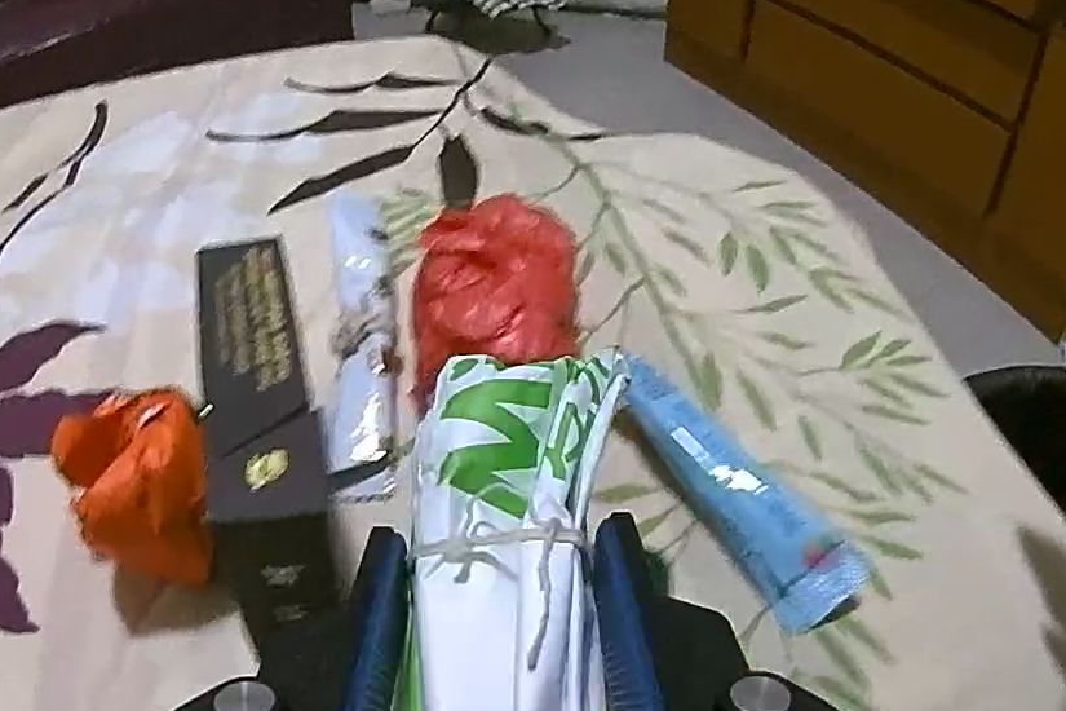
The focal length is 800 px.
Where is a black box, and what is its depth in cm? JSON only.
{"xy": [256, 391], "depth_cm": 15.3}
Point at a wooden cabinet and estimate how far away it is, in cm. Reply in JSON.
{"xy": [980, 67], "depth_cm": 108.5}
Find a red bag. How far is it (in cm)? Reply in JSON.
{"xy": [495, 287], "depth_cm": 20.0}
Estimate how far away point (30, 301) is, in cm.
25.7
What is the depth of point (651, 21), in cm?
216.8
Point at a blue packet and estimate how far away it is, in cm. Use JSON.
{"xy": [734, 494], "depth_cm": 18.4}
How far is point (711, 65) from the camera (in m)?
1.746
